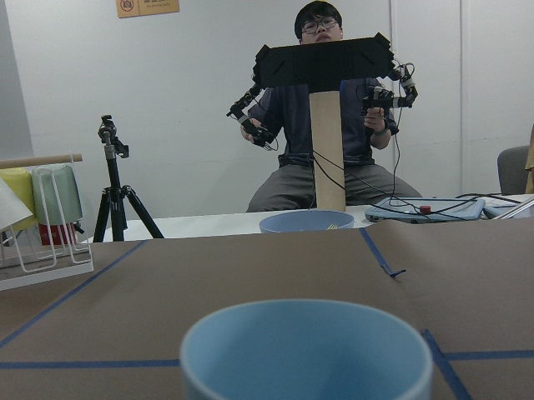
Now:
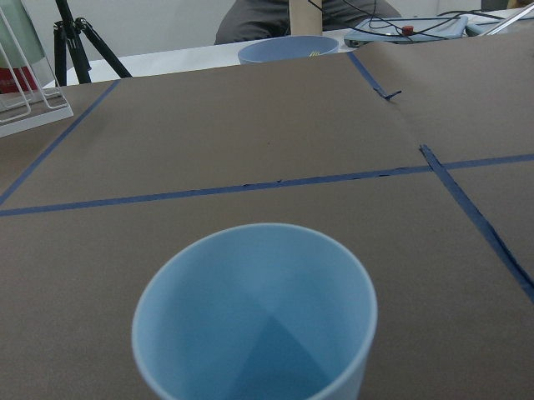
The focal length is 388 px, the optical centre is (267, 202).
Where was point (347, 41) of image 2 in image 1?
[368, 216]
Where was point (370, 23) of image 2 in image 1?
[390, 201]
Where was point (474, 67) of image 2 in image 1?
[483, 250]
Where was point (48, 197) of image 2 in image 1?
[36, 354]
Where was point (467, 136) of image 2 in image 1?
[473, 323]
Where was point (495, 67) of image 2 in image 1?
[504, 250]
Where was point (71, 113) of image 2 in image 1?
[91, 269]
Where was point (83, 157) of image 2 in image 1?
[85, 314]
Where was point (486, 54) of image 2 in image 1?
[495, 238]
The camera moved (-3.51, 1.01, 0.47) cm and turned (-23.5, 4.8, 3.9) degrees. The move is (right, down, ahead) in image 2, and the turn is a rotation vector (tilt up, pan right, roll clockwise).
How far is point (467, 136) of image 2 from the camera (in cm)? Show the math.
In image 1: (473, 323)
Lens distortion: small
Corrected for the turn = (473, 323) rotated by (23.5, -4.8, -3.9) degrees = (429, 146)
Parallax in x = 429 - 467 = -38 px
Pixels from centre = 429 - 267 = 162 px
Depth = (focal length * move right - pixels from centre * move ahead) / parallax = (388 * (-3.51) - 162 * 0.47) / (-38) = (-1361.88 - 76.14) / (-38) = -1438.02 / (-38) = 37.8 cm
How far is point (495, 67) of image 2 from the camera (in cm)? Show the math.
In image 1: (504, 250)
Lens distortion: small
Corrected for the turn = (504, 250) rotated by (23.5, -4.8, -3.9) degrees = (467, 74)
Parallax in x = 467 - 495 = -28 px
Pixels from centre = 467 - 267 = 200 px
Depth = (focal length * move right - pixels from centre * move ahead) / parallax = (388 * (-3.51) - 200 * 0.47) / (-28) = (-1361.88 - 94) / (-28) = -1455.88 / (-28) = 52.0 cm
